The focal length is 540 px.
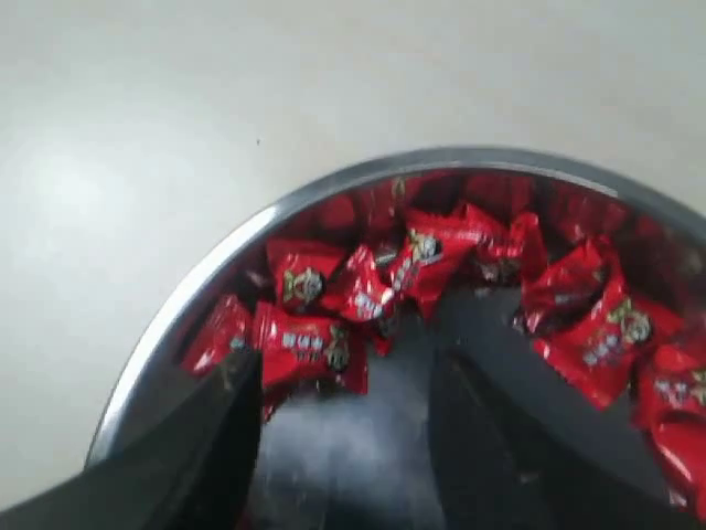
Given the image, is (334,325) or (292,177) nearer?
(334,325)

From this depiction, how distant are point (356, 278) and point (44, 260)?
14.1cm

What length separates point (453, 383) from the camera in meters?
0.10

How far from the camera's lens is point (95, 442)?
0.17 metres

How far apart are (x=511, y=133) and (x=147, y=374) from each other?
0.570ft

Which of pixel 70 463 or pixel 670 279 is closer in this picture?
pixel 670 279

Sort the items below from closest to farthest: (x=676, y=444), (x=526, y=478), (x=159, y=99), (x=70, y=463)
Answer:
(x=526, y=478), (x=676, y=444), (x=70, y=463), (x=159, y=99)

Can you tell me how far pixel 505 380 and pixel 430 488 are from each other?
0.150 ft

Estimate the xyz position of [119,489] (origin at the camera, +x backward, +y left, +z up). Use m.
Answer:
(-0.066, 0.028, -0.030)

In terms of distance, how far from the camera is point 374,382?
202 millimetres

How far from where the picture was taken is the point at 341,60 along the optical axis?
260mm

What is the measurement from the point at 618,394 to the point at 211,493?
156mm

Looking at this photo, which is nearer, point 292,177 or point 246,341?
point 246,341

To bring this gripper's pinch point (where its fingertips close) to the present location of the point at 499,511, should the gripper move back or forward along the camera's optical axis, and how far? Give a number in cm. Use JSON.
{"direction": "back", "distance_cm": 4.6}

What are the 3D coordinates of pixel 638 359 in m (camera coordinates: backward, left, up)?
(-0.190, -0.099, -0.041)

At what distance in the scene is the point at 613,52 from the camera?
0.805 ft

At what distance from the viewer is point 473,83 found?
248mm

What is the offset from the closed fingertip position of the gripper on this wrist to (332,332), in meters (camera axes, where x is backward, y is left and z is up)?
(-0.072, 0.006, 0.000)

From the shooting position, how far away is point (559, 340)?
7.62 inches

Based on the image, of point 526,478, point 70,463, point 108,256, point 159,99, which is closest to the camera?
point 526,478

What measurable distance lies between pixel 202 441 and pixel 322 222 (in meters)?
0.13

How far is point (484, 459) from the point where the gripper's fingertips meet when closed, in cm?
4.3

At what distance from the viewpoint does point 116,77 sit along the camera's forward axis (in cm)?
27.0

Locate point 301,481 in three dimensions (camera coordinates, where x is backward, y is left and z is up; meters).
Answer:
(-0.193, 0.017, -0.084)

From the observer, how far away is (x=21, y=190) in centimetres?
25.3

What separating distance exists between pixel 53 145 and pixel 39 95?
3.1 cm

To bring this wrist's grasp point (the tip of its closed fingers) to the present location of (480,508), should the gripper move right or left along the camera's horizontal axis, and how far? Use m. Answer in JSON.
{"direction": "right", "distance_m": 0.020}
